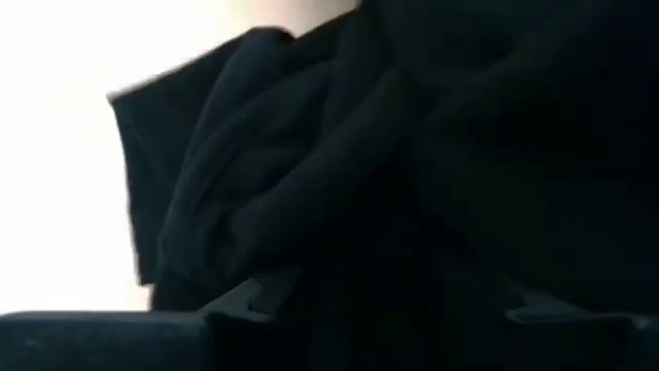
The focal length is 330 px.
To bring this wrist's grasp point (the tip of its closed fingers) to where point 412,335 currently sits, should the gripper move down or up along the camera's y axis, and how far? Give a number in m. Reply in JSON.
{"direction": "down", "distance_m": 0.024}

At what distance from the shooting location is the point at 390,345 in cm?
9.8

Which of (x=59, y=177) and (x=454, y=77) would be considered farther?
(x=59, y=177)

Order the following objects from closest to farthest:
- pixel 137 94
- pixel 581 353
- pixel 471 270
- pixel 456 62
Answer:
pixel 581 353 → pixel 471 270 → pixel 456 62 → pixel 137 94

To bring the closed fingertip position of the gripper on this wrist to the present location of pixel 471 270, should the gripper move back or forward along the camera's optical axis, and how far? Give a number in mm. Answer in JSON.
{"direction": "back", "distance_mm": 33}

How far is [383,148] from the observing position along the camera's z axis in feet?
0.314

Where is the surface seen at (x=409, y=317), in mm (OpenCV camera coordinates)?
(23, 38, 97)

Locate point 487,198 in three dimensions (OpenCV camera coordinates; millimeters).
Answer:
(44, 3, 94)

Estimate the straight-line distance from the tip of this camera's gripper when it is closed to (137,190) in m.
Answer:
0.085

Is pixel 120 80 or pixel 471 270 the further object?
pixel 120 80

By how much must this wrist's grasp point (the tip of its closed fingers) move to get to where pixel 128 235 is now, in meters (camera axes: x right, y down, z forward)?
(-0.087, -0.001, 0.015)

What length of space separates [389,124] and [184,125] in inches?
2.91

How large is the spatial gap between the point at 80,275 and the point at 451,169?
0.446 feet

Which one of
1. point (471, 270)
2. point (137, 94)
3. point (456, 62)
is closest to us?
point (471, 270)

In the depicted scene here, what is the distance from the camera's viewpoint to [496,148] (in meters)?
0.094

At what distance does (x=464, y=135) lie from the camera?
0.308 feet

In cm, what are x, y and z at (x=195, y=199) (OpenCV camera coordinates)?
(-4.5, 0.4, 10.9)

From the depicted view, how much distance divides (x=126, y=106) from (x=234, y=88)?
44 mm

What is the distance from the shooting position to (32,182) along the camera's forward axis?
128mm

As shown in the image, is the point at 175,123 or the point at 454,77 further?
the point at 175,123

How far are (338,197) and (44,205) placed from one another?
117 mm

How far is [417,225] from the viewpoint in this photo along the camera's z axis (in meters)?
0.097

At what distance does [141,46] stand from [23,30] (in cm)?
5.1

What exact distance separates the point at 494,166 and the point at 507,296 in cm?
4.2

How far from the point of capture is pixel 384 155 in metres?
0.096

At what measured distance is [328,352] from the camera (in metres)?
0.100

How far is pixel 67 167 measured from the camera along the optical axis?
0.129 m
